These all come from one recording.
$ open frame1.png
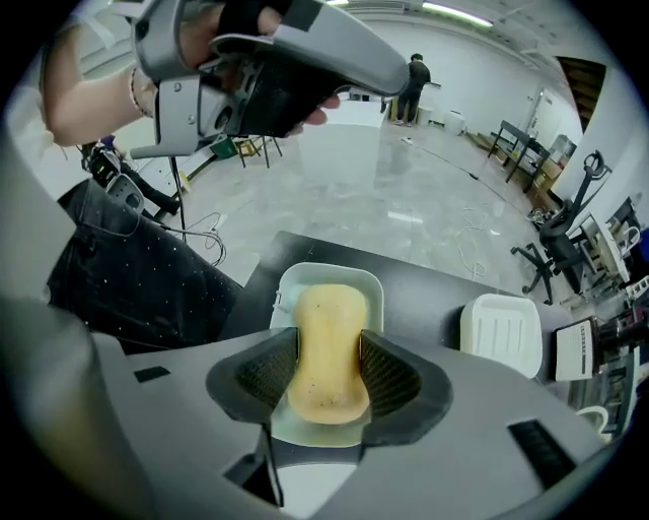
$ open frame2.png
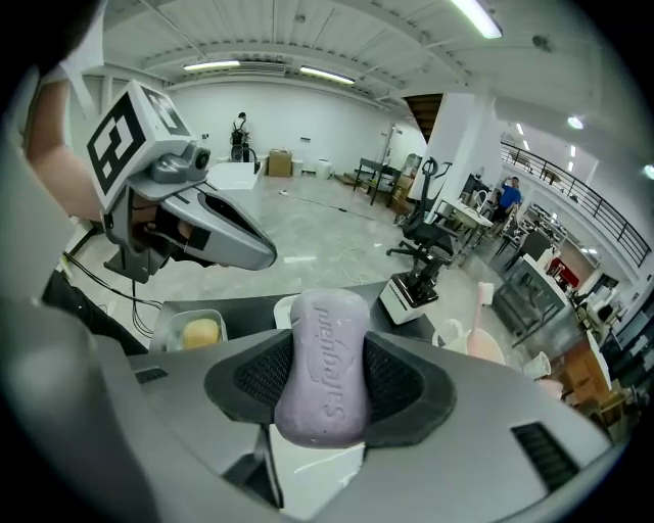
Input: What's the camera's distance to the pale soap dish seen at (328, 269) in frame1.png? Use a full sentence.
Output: Measured from the camera, the pale soap dish seen at (328, 269) in frame1.png is 13 centimetres away.
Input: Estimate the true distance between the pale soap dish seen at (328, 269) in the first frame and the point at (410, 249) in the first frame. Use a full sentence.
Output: The estimated distance from the point at (410, 249) in the first frame to the pale soap dish seen at (328, 269) in the first frame is 107 centimetres.
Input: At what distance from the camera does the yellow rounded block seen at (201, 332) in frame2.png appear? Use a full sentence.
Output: The yellow rounded block seen at (201, 332) in frame2.png lies at roughly 15 centimetres from the camera.
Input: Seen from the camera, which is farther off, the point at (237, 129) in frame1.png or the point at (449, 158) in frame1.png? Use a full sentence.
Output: Given the point at (237, 129) in frame1.png and the point at (449, 158) in frame1.png, the farther one from the lens is the point at (449, 158) in frame1.png.
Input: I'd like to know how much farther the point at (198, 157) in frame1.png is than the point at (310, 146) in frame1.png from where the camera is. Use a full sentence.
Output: Taking the point at (310, 146) in frame1.png as the reference, the point at (198, 157) in frame1.png is farther away by 89 centimetres.
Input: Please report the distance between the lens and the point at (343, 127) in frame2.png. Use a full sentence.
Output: The point at (343, 127) in frame2.png has a depth from the camera of 390 centimetres.
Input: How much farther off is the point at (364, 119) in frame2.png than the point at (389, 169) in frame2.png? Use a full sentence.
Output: The additional distance from the camera to the point at (364, 119) in frame2.png, beyond the point at (389, 169) in frame2.png, is 98 centimetres.
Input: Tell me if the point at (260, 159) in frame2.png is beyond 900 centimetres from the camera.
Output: nope
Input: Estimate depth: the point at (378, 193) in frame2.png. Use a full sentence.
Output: The point at (378, 193) in frame2.png sits 363 centimetres from the camera.
